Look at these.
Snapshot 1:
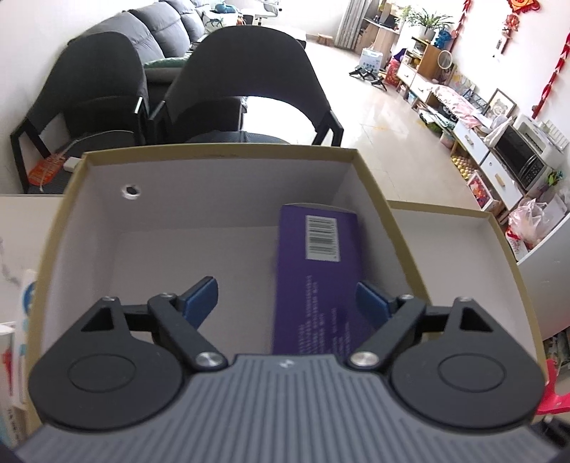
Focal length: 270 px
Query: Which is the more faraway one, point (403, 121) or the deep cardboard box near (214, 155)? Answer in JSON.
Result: {"estimate": "point (403, 121)"}
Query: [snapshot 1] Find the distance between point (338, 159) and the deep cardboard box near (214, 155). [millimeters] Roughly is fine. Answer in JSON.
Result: {"estimate_mm": 110}
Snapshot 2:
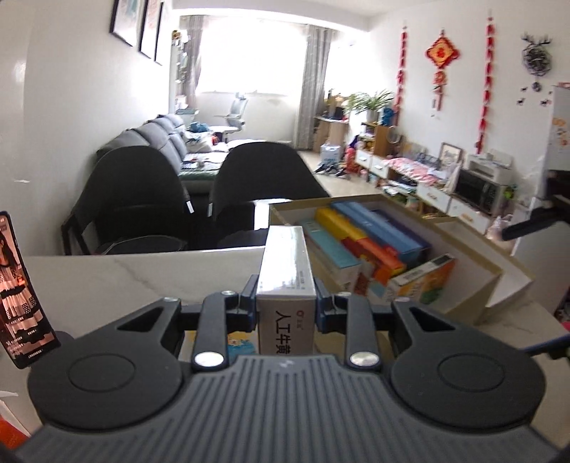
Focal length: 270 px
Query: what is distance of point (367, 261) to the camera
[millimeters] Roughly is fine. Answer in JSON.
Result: {"estimate_mm": 356}
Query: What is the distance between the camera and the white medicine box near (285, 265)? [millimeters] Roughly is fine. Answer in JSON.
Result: {"estimate_mm": 154}
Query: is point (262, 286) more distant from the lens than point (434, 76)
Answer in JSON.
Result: {"estimate": false}
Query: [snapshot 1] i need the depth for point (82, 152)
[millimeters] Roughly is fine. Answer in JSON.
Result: {"estimate_mm": 707}
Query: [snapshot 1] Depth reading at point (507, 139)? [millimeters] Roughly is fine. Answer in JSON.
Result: {"estimate_mm": 1338}
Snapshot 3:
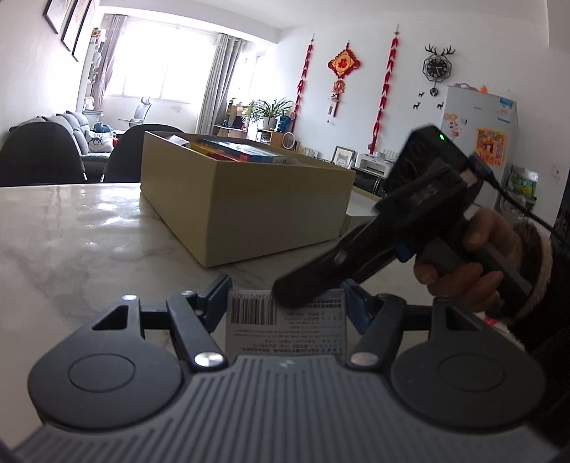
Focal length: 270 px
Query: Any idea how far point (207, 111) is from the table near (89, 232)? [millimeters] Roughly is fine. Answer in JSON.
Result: {"estimate_mm": 4772}
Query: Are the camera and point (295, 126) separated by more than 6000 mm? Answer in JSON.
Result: {"estimate": false}
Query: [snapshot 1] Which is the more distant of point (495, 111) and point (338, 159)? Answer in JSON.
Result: {"estimate": "point (495, 111)"}
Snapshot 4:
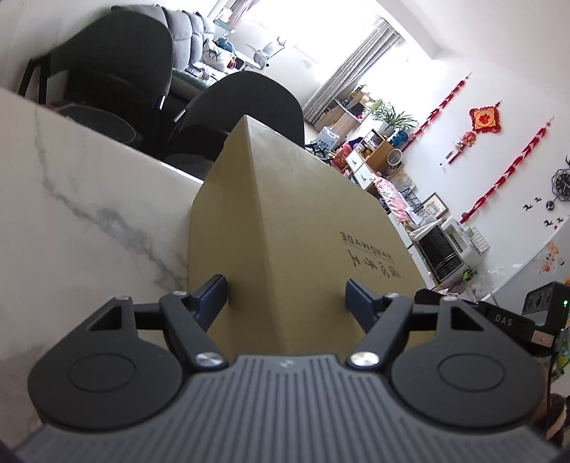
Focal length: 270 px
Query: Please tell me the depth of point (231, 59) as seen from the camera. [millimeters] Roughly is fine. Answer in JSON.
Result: {"estimate_mm": 2468}
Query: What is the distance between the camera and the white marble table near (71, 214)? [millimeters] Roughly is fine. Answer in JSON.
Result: {"estimate_mm": 195}
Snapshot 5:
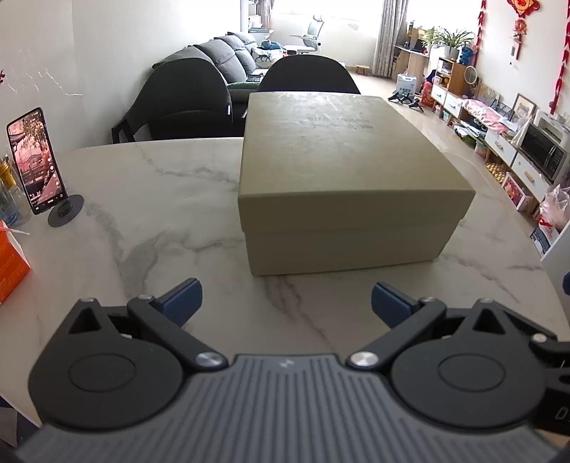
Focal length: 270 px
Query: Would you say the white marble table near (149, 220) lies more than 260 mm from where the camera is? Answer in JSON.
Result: {"estimate": true}
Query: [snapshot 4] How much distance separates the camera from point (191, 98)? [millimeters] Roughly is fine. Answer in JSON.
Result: {"estimate_mm": 907}
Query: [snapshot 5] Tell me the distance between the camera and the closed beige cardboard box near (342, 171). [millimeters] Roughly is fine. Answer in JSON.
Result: {"estimate_mm": 245}
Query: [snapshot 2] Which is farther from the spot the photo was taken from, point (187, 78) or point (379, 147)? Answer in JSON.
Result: {"estimate": "point (187, 78)"}
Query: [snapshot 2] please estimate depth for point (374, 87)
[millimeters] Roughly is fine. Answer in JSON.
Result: {"estimate_mm": 3374}
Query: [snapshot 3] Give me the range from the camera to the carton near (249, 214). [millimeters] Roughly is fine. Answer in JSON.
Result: {"estimate_mm": 278}
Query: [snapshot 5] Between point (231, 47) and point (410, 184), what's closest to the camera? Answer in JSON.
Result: {"estimate": "point (410, 184)"}
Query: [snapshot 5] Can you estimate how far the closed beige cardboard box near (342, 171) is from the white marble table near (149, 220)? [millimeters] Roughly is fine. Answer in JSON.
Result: {"estimate_mm": 283}
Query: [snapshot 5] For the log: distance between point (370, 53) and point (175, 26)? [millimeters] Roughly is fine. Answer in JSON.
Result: {"estimate_mm": 3844}
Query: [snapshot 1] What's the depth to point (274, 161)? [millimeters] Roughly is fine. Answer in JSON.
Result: {"estimate_mm": 225}
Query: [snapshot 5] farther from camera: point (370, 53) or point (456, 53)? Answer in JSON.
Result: {"estimate": "point (370, 53)"}
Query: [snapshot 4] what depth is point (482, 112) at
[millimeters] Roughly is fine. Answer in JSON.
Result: {"estimate_mm": 2169}
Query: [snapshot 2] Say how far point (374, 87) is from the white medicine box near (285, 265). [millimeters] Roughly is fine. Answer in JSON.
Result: {"estimate_mm": 3989}
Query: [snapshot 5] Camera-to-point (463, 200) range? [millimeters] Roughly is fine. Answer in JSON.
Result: {"estimate_mm": 243}
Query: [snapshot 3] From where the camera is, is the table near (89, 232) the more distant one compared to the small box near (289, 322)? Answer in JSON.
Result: {"estimate": true}
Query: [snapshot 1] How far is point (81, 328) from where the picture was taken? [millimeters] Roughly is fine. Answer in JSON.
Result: {"estimate_mm": 64}
